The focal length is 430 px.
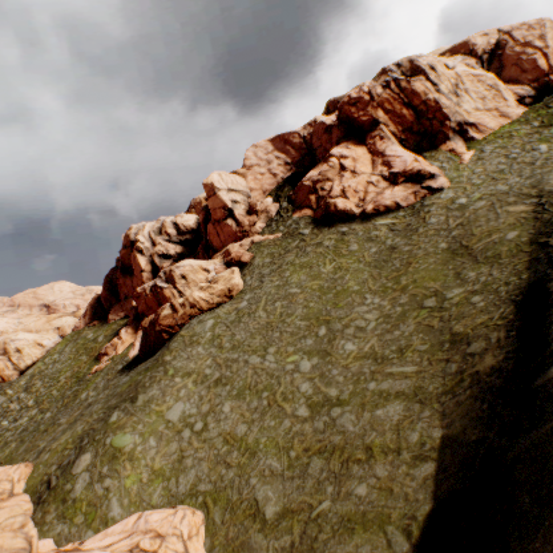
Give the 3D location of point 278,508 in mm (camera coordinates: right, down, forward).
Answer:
(51, 10456, 18615)

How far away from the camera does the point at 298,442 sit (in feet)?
71.1

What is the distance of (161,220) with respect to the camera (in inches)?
2427

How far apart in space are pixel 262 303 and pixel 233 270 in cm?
792

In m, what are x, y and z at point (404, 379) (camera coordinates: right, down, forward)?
(6.51, 5.34, 21.92)

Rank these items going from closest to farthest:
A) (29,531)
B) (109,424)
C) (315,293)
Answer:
(29,531)
(109,424)
(315,293)

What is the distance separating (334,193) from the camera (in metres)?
42.7

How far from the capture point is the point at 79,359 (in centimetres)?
5048

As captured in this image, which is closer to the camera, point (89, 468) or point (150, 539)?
point (150, 539)

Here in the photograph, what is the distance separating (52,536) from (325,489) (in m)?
15.0

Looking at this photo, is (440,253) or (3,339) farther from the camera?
(3,339)

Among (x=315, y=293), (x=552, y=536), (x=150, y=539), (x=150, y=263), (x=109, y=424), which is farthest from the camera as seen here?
(x=150, y=263)

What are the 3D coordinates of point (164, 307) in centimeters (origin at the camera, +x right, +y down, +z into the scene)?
(-991, 281, 3665)

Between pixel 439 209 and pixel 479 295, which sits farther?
pixel 439 209

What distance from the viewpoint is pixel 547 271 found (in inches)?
815

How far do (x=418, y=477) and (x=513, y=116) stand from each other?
42.7 m

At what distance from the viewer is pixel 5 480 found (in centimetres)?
2699

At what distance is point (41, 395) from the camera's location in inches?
1815

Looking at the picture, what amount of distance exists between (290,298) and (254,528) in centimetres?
1831

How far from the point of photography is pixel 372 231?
3844 cm

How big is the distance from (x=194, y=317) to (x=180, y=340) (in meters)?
3.40

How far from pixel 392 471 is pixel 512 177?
28.4 meters

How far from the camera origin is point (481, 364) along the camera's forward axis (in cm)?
1912
